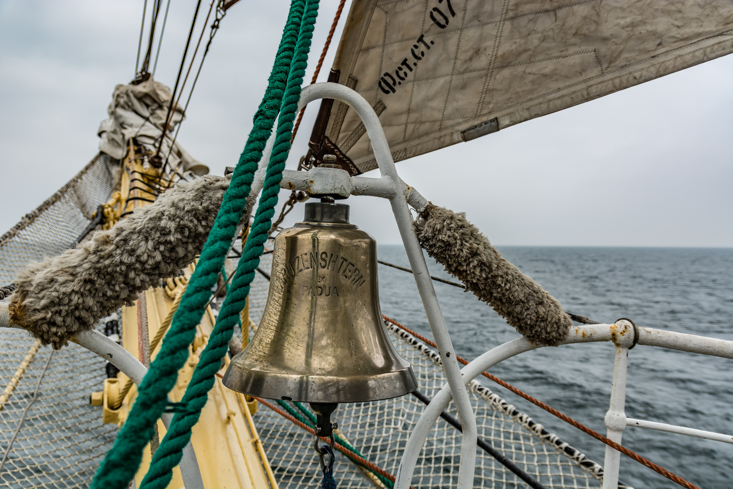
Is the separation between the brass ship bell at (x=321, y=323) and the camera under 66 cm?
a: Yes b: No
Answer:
b
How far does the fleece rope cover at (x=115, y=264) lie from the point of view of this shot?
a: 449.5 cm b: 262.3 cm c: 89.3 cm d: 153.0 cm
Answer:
c
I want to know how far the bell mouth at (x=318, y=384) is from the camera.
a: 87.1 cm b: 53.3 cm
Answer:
a
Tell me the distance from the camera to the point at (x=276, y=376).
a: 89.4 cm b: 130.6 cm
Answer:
a
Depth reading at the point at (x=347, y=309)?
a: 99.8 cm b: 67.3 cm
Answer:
a
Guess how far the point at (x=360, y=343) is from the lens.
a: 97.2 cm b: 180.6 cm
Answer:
a
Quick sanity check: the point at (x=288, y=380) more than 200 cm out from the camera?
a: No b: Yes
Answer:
a
